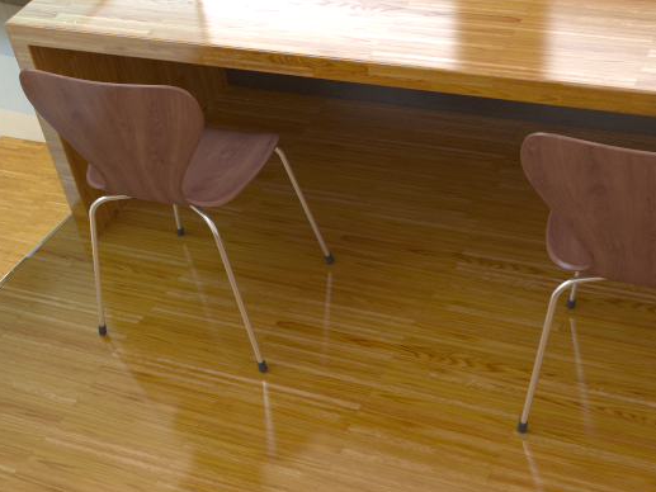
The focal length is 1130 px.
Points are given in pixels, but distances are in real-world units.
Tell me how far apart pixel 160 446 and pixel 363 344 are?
48cm

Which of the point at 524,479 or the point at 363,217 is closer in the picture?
the point at 524,479

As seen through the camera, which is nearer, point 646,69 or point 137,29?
point 646,69

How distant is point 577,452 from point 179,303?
97cm

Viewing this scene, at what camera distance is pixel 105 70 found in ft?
8.98

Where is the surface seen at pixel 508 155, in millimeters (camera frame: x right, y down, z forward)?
(455, -229, 2848)

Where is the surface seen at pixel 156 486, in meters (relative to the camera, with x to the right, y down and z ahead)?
(-0.33, 0.47, 2.18)

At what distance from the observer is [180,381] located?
2390mm

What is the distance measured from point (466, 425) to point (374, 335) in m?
0.32

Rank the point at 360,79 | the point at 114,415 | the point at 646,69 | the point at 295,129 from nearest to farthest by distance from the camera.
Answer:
1. the point at 646,69
2. the point at 360,79
3. the point at 114,415
4. the point at 295,129

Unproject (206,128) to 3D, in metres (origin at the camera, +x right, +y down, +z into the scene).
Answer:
(-0.27, -0.26, 2.46)

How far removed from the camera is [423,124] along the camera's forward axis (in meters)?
3.00

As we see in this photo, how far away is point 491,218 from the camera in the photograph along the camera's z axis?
105 inches

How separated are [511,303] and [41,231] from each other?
1.19m

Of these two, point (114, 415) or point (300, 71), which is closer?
point (300, 71)

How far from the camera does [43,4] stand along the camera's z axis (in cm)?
249

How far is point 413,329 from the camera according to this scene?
95.1 inches

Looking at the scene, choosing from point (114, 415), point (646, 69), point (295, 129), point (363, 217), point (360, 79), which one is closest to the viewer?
point (646, 69)

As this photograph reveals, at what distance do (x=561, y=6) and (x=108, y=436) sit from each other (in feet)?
4.08

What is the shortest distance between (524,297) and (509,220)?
271 mm

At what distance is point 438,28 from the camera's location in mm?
2175

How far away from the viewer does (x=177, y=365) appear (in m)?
2.43

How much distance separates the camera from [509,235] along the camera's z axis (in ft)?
8.56
